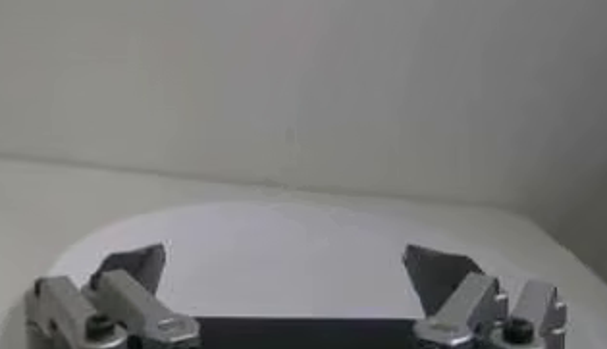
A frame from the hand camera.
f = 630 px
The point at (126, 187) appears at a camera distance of 60.8 cm.
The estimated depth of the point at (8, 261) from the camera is 42.8 cm.
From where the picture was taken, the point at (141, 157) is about 65.9 cm away.
